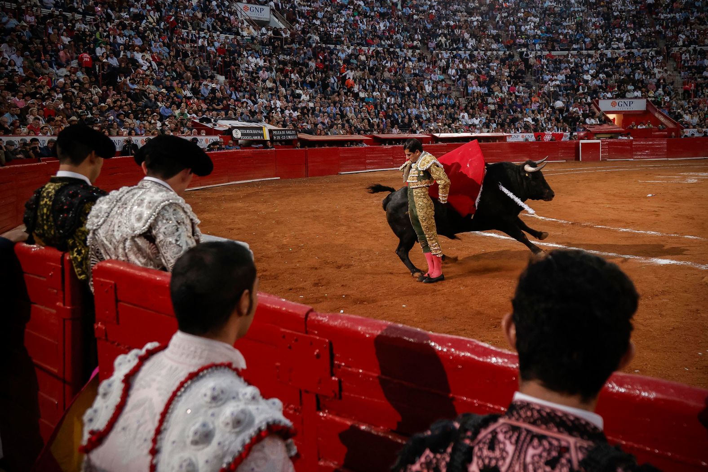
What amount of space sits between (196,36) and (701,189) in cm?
1768

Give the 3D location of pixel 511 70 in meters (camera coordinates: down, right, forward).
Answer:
(-9.56, 9.05, 30.67)

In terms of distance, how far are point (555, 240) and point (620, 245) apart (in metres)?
0.86

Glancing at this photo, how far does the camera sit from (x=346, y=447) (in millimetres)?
1919

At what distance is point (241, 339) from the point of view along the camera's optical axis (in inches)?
85.4

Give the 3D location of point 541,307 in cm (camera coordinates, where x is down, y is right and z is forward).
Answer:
(14, 35, 101)

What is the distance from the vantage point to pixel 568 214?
33.0 feet

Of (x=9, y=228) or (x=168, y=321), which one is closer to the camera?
(x=168, y=321)

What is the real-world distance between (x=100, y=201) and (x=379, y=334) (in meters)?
1.59

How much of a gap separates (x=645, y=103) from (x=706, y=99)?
2.88 m

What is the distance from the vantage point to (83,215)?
2664 mm

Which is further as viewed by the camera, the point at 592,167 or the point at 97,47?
the point at 592,167

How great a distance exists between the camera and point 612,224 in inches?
351

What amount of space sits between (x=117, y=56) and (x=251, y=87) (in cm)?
547

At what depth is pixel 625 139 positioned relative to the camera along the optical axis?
23.6 meters

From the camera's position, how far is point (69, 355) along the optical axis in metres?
2.80

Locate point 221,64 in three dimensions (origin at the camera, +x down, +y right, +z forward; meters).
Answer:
(-6.67, -5.14, 20.67)

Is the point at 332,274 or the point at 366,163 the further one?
the point at 366,163

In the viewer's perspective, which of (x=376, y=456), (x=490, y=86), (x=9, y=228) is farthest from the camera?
(x=490, y=86)

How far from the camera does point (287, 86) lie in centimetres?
2208

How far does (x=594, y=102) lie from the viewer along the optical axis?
29.5 m

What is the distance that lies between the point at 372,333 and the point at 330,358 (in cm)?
21

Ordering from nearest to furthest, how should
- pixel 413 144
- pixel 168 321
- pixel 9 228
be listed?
pixel 168 321
pixel 413 144
pixel 9 228
